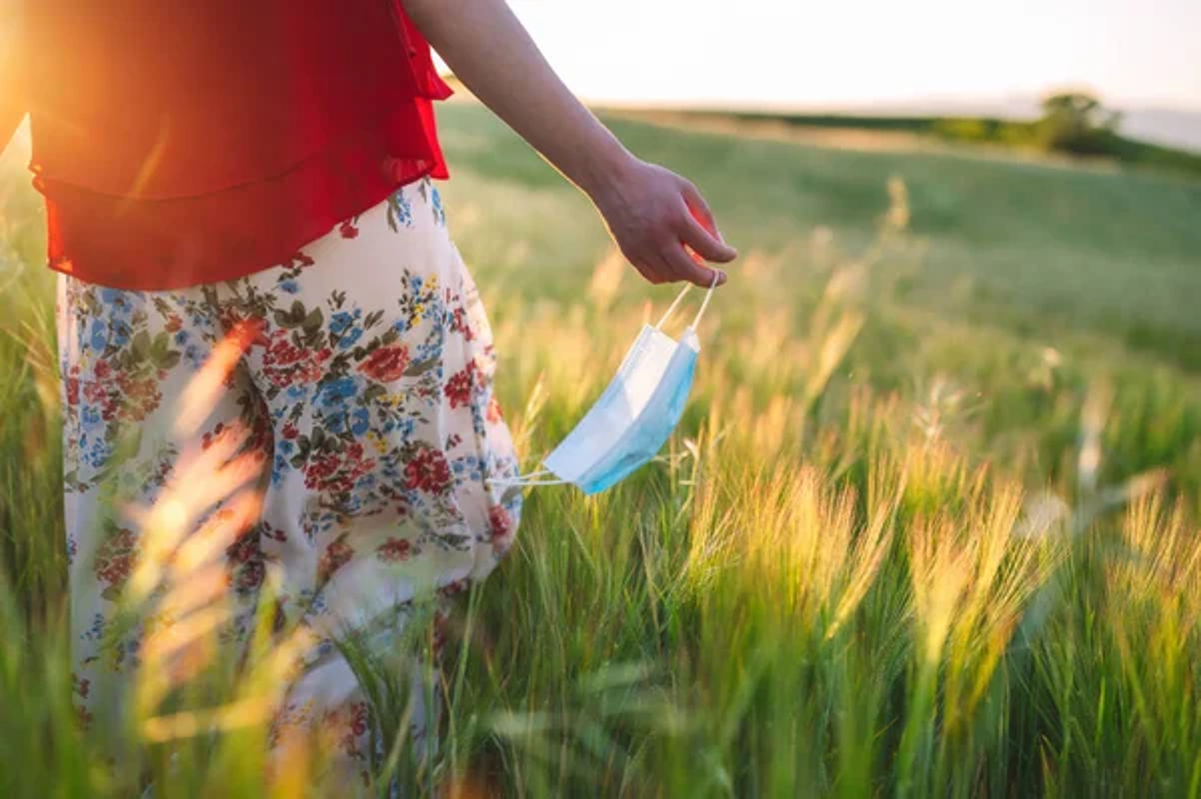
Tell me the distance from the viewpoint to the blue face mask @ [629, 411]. 47.1 inches
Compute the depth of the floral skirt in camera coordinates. 48.7 inches
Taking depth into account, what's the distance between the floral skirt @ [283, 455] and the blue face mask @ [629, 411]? 12.5 inches
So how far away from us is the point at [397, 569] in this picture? 51.7 inches
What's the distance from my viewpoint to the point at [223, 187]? 44.0 inches
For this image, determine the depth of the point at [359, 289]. 45.9 inches
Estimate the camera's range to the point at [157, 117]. 43.6 inches
